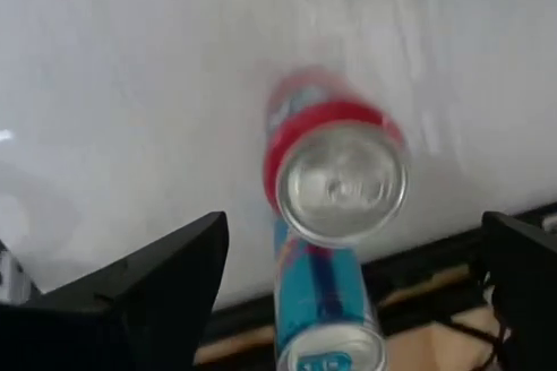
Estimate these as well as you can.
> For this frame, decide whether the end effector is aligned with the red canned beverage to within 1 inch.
Yes.
